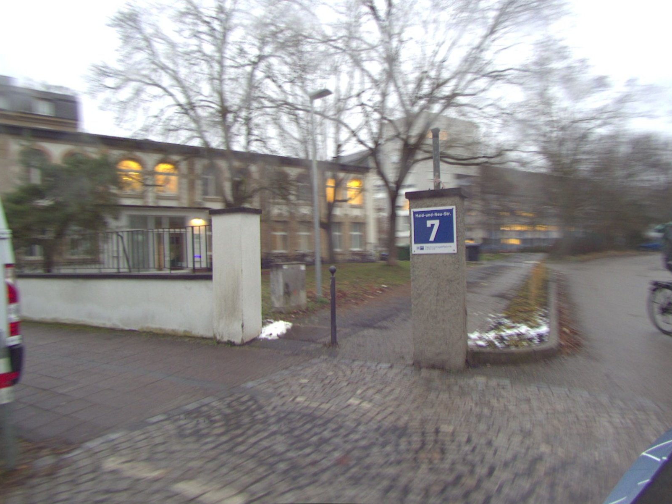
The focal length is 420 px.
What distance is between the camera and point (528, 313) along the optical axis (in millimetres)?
7042

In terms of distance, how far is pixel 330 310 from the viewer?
27.9 ft

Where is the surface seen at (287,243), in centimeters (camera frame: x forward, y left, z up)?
(3069, 364, 57)

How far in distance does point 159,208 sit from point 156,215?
408 millimetres

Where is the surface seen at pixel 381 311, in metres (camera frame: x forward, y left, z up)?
(8.15, -0.87, -1.12)

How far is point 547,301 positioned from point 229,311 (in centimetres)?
610

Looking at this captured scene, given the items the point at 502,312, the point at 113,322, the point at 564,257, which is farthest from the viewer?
the point at 564,257

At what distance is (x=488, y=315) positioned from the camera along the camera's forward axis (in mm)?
7472

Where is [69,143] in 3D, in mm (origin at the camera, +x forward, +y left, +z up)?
(22500, 14746, 5809)

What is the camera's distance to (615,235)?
163 feet

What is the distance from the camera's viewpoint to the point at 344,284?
1301 centimetres

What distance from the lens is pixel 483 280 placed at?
1332 cm

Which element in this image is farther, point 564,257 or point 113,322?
point 564,257

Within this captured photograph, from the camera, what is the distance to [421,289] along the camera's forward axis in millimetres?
4814

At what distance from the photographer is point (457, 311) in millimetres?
8008

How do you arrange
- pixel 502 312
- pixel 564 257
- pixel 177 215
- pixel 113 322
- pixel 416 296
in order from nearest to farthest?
pixel 416 296
pixel 113 322
pixel 502 312
pixel 177 215
pixel 564 257

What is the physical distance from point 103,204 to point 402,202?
1994 inches

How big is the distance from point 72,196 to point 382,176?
13.2 m

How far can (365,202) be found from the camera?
34.8 metres

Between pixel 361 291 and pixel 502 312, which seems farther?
pixel 361 291

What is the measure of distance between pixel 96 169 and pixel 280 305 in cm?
1346

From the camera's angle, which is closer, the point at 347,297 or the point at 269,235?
the point at 347,297

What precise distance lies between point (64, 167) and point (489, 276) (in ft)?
59.3
